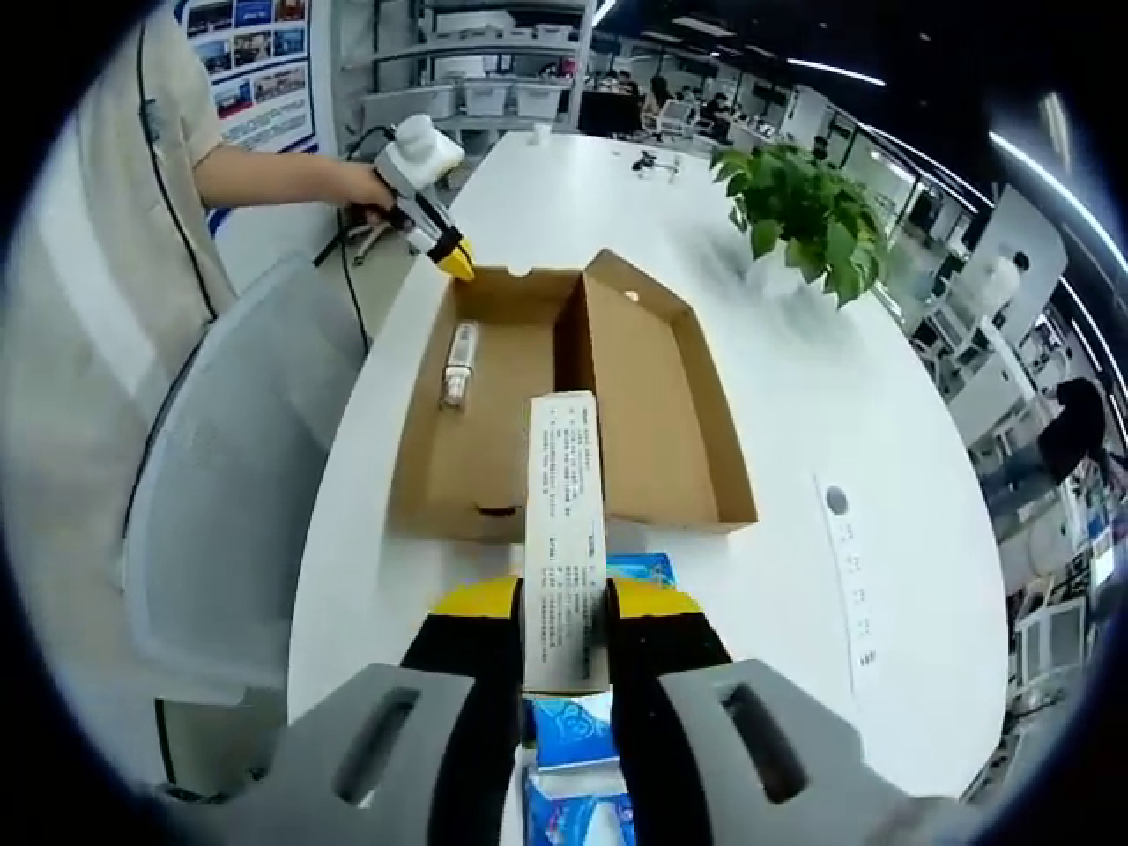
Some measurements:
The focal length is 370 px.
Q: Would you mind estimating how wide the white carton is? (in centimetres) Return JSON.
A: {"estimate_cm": 2.8}
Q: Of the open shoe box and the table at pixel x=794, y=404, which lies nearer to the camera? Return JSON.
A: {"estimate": "open shoe box"}
